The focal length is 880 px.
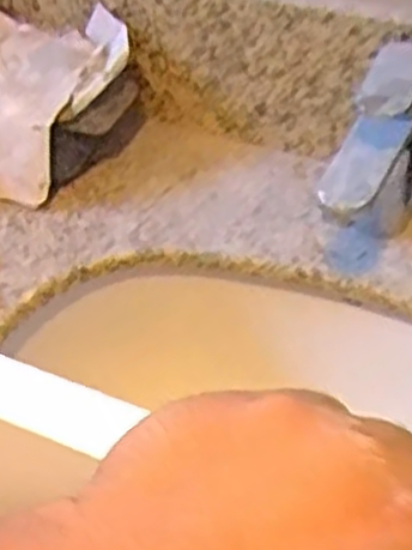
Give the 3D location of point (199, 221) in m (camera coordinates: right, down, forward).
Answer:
(-0.007, -0.047, 0.785)

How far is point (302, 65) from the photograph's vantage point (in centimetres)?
76.5

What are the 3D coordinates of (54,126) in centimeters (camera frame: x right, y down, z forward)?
(-13.2, -12.9, 76.4)

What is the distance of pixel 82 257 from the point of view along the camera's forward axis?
2.475ft

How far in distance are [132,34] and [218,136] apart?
128 millimetres

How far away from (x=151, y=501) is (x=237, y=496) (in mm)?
21

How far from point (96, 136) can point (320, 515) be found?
0.639 m

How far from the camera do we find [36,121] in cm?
75.8

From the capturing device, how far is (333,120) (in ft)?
2.592

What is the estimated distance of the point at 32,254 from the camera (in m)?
0.752

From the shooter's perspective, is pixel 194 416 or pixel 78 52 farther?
pixel 78 52

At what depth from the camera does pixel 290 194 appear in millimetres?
798

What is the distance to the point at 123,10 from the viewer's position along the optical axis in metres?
0.807

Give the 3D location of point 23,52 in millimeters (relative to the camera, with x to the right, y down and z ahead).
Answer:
(-171, -208, 825)

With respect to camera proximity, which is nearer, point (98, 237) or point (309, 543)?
point (309, 543)

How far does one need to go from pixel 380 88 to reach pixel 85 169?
31.0 centimetres

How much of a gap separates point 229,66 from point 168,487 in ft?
2.087

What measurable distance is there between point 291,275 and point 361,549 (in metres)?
0.553

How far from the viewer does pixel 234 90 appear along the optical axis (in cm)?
81.3

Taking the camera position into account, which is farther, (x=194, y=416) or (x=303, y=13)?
(x=303, y=13)

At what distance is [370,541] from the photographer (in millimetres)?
195

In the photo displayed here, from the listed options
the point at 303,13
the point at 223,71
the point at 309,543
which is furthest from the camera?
the point at 223,71

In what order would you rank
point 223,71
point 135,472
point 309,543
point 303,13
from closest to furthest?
point 309,543 < point 135,472 < point 303,13 < point 223,71
